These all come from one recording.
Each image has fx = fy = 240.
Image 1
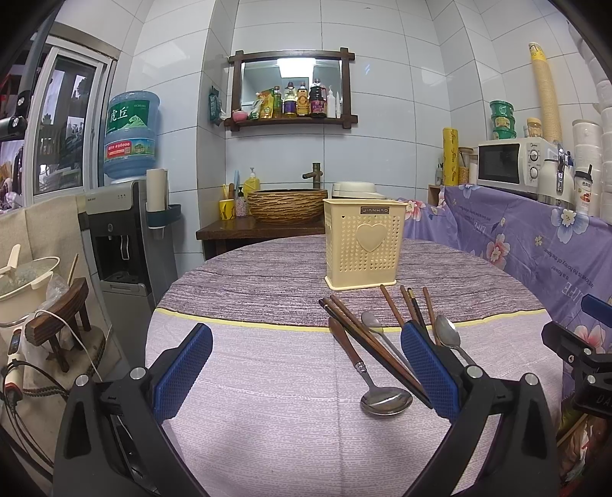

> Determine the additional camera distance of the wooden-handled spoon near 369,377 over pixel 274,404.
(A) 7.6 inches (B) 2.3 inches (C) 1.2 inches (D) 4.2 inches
C
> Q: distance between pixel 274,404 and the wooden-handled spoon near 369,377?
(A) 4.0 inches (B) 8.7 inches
A
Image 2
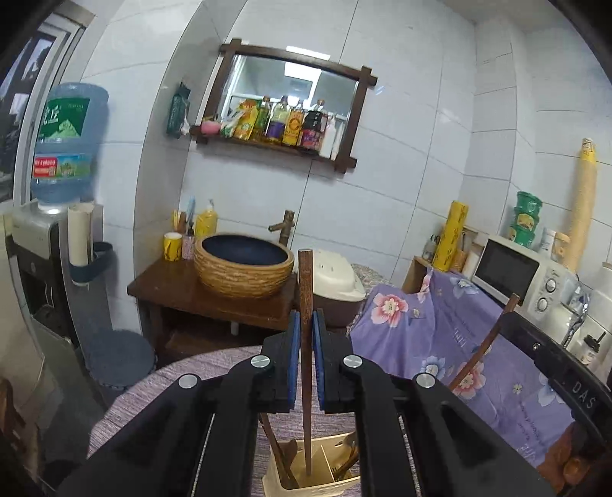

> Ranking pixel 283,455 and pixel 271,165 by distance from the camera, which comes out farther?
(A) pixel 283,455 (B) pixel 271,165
B
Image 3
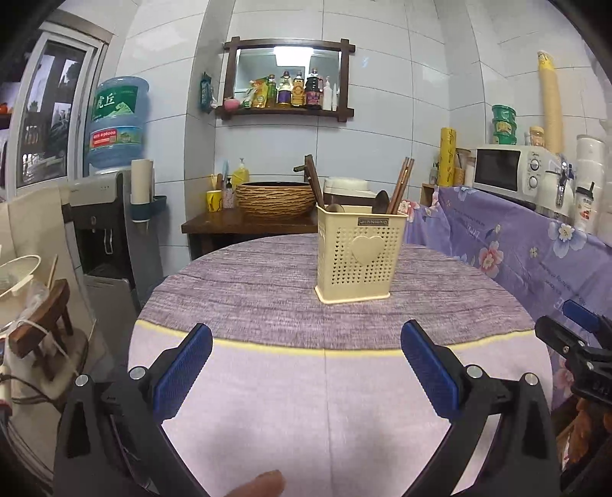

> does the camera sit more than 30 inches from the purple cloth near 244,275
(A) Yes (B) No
B
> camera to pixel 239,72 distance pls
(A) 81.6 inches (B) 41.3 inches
B
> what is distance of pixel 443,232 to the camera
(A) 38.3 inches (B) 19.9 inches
A
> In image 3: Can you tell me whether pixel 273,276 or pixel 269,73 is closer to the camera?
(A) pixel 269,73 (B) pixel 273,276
B
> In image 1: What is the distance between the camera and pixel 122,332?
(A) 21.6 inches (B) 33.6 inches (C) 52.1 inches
B
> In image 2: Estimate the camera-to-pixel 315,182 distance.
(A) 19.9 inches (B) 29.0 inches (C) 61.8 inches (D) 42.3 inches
D
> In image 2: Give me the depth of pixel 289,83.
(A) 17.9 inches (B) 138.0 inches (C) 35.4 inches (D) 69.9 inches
C
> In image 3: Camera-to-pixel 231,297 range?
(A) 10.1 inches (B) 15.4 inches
B
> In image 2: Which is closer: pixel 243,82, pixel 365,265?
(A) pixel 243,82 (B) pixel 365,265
A
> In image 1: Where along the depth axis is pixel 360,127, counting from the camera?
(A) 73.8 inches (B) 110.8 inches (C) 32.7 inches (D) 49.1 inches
D
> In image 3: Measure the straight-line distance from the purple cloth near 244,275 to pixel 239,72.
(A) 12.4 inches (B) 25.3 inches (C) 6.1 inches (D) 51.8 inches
D
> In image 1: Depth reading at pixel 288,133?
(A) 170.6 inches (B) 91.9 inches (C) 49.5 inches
C
